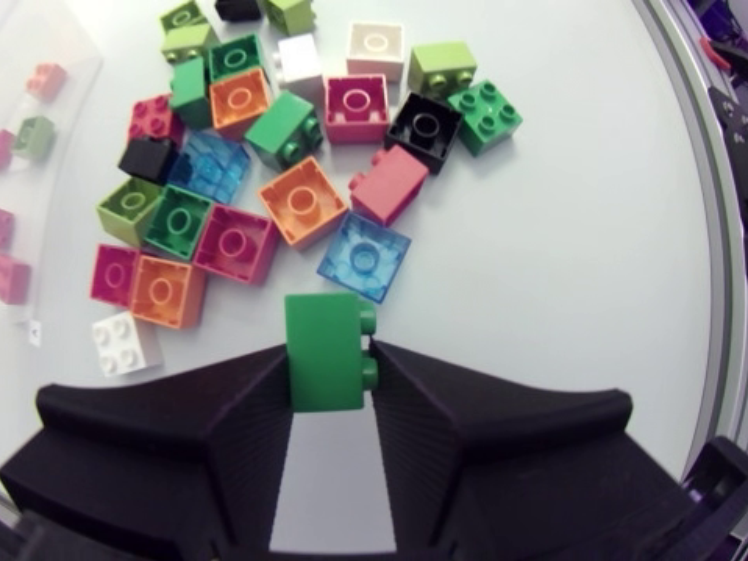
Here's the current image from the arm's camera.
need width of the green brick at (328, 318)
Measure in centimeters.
approx. 2 centimeters

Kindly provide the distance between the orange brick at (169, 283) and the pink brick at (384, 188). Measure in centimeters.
approx. 11 centimeters

